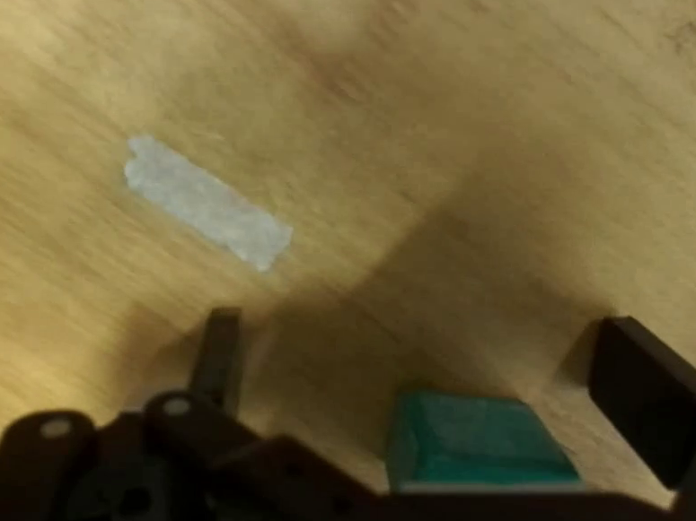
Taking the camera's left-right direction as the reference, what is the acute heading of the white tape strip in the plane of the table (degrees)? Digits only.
34
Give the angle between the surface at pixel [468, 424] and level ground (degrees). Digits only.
87
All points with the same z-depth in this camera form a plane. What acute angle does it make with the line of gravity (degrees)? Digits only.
76
